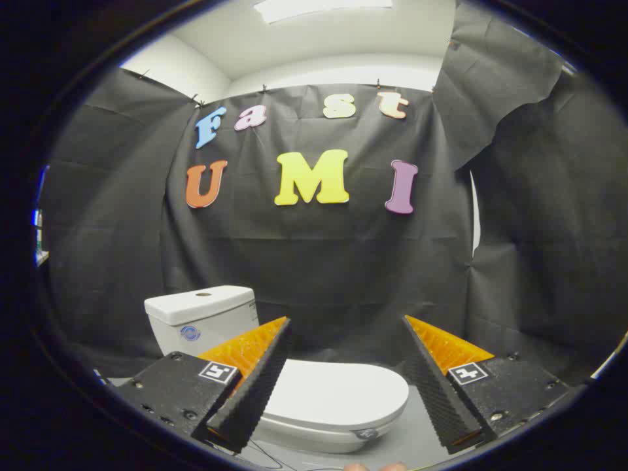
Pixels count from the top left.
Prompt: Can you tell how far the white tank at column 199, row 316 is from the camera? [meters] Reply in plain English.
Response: From where the picture was taken, the white tank at column 199, row 316 is about 0.423 m away.

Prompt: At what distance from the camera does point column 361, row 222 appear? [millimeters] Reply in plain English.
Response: The range from the camera to point column 361, row 222 is 1048 mm.

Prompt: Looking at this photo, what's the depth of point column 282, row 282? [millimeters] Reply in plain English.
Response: The camera is separated from point column 282, row 282 by 1115 mm.

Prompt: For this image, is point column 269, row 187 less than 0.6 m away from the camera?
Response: No.

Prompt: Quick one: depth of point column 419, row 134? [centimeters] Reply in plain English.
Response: The z-distance from the camera to point column 419, row 134 is 93.5 cm.

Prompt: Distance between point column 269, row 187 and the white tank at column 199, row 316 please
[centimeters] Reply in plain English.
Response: Measured in 3D, the distance from point column 269, row 187 to the white tank at column 199, row 316 is 85.7 cm.

